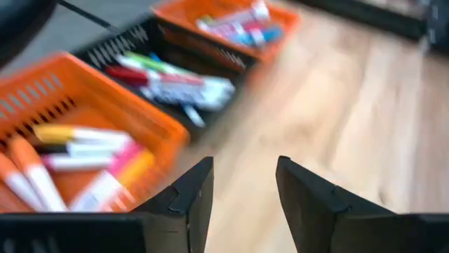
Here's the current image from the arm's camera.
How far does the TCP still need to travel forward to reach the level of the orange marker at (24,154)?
about 6.4 cm
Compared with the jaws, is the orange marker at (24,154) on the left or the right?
left
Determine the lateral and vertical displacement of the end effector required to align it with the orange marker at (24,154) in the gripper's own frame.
left 17.1 cm; down 2.5 cm
